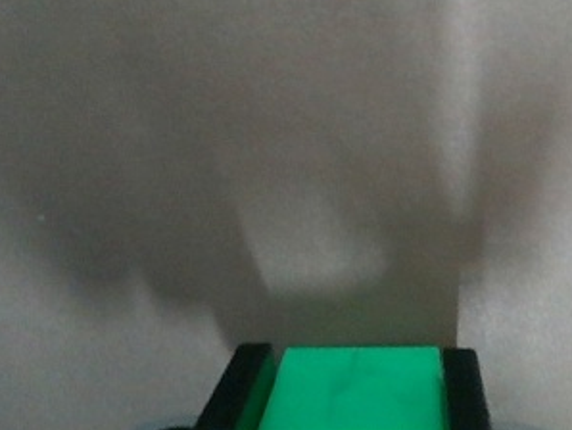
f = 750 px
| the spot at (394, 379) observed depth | 14.7 cm |
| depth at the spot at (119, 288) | 17.5 cm |
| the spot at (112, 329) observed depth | 17.9 cm |
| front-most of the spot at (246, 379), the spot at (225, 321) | the spot at (246, 379) |
